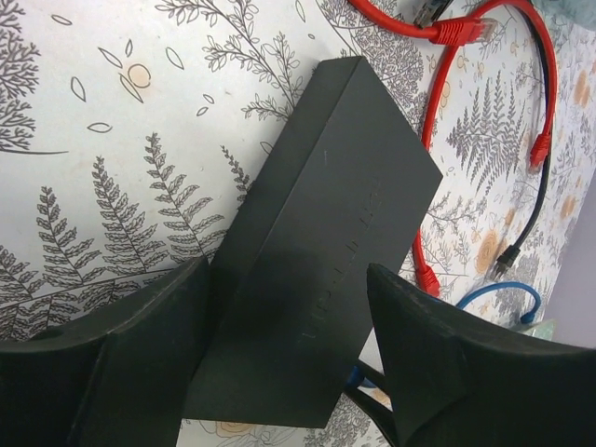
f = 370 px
**Scanning the gripper right-to-left across the camera view, does it line up with the red plug @ (426, 279) after or before crossing where it is now?**
before

**Is it accurate to tell a viewer of this photo that the red connector @ (541, 148) sits on the right side of the red plug @ (426, 279)?**
yes

**Scrolling through this picture from its upper end, which of the red plug @ (426, 279) or the red connector @ (541, 148) do you come across first?**
the red connector

